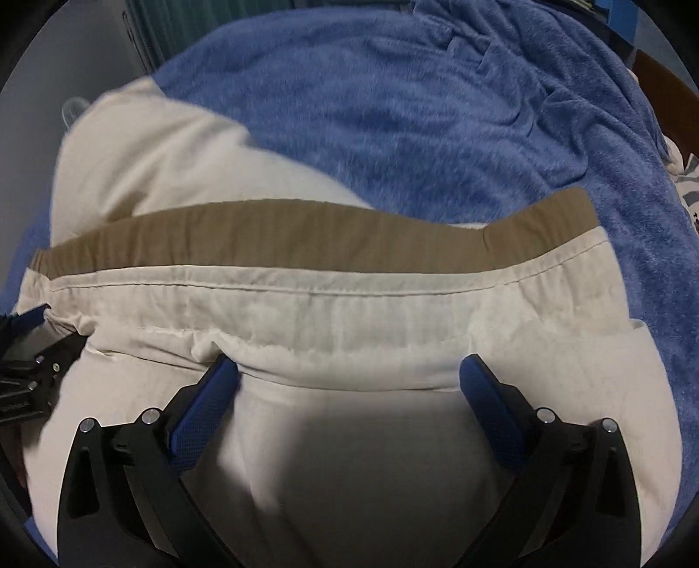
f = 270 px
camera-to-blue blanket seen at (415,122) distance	206 mm
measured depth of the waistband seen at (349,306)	109 mm
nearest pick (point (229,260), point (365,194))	Point (229,260)
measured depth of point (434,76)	261 mm
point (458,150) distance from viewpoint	175 mm
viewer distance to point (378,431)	92 mm
